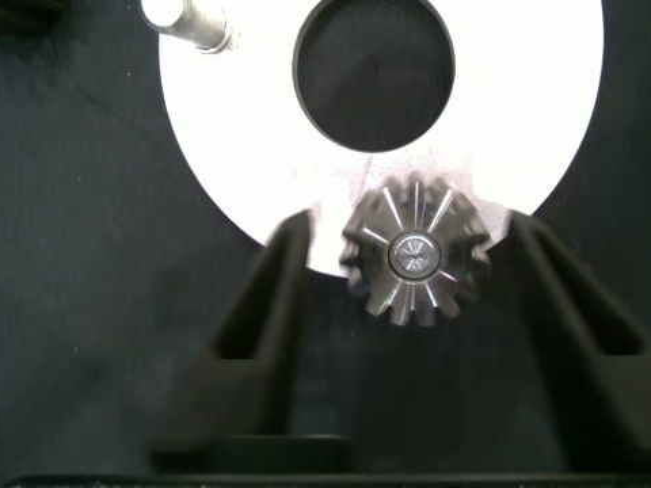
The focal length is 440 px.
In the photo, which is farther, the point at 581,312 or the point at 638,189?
the point at 638,189

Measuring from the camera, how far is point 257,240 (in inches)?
6.23

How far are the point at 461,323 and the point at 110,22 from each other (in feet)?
0.520

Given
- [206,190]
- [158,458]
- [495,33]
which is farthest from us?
[206,190]

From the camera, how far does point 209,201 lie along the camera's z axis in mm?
163

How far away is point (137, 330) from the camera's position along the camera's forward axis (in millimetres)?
183

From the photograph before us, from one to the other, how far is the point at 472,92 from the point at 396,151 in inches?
1.15

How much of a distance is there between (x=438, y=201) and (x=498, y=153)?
3.7cm

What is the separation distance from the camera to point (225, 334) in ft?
0.273

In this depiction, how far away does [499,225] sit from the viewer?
13.5 centimetres

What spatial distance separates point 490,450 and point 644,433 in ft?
0.401

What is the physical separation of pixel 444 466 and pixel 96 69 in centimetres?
19.6

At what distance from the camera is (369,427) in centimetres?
17.5

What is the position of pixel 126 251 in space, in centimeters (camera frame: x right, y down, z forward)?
(-7.5, 0.3, 17.5)

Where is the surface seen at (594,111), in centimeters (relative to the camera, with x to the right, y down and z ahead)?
(8.4, -4.1, 13.0)

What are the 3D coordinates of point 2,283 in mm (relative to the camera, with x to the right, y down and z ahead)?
(-129, 16, 189)

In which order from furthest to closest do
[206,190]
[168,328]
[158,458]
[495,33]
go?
[168,328]
[206,190]
[495,33]
[158,458]

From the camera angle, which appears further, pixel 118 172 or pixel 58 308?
pixel 58 308

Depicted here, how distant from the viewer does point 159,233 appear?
17.0 centimetres

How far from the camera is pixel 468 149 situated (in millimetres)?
134

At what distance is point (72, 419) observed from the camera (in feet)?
0.659
